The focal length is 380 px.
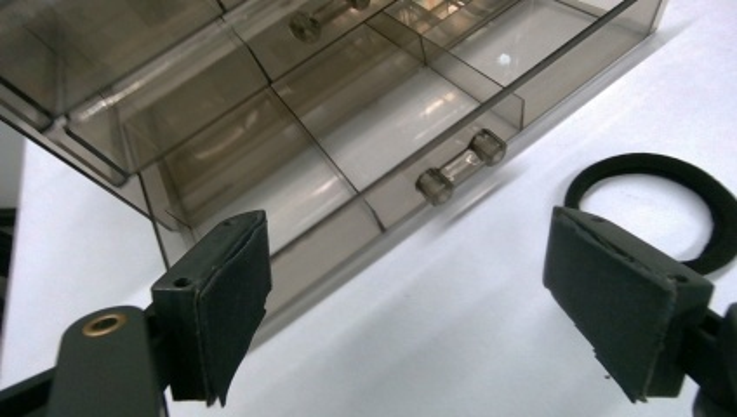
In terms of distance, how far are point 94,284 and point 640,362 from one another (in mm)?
224

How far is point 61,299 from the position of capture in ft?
0.625

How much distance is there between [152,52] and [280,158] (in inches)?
2.94

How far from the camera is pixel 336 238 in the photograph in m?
0.135

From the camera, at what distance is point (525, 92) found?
0.458 feet

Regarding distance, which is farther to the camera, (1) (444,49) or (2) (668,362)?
(1) (444,49)

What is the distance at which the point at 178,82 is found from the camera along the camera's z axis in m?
0.146

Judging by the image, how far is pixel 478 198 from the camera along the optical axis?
149mm

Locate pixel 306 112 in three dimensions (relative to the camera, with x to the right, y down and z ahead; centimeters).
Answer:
(-3.0, -4.7, 18.5)

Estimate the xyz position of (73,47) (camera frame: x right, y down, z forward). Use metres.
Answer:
(-0.098, -0.054, 0.124)

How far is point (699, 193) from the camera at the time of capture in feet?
0.403

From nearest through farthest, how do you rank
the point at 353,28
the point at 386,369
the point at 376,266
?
the point at 386,369 → the point at 376,266 → the point at 353,28

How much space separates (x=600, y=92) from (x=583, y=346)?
0.107 metres

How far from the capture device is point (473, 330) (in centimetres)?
12.4

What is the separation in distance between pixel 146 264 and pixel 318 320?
0.102 meters

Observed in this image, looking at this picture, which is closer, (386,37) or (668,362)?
(668,362)

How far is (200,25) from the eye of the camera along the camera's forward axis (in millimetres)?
138

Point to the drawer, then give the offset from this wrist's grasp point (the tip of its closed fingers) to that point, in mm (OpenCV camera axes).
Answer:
(348,157), offset (-19, -32, 69)

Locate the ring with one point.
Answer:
[661,204]
